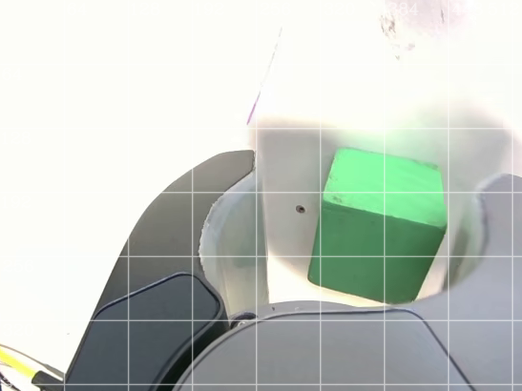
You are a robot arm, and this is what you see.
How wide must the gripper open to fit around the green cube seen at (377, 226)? 40 millimetres
